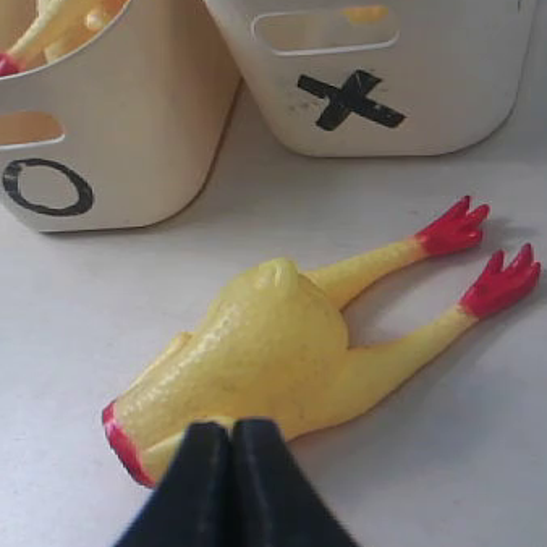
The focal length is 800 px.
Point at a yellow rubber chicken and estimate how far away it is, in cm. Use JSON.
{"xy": [267, 355], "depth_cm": 36.7}
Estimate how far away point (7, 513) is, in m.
0.43
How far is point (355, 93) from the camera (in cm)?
44.3
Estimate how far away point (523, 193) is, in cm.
43.8
